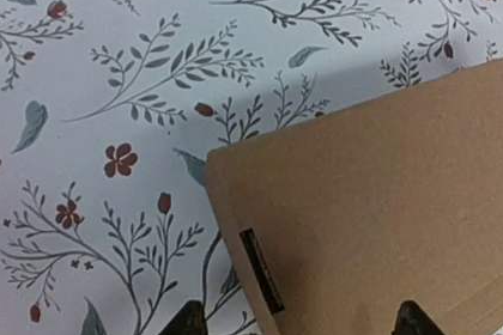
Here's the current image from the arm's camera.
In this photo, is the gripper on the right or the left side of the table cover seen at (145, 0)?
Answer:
right
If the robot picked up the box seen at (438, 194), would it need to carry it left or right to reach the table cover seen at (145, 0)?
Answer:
left
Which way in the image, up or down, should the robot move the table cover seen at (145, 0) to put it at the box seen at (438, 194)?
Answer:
down
